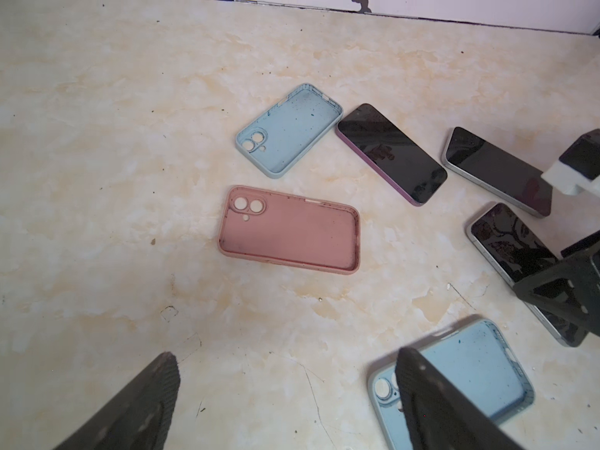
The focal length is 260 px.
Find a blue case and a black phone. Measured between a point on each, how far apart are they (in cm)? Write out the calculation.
Blue case: pixel (277, 139), depth ≈ 33.0 cm
Black phone: pixel (503, 238), depth ≈ 30.1 cm
Gap across the image ≈ 28.9 cm
Depth gap = 33.0 - 30.1 = 2.9 cm
Straight-line distance = √(gap across the image² + depth gap²) = √(28.9² + 2.9²) = 29.0 cm
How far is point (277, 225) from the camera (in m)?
0.28
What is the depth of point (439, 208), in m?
0.32
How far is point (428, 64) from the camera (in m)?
0.43
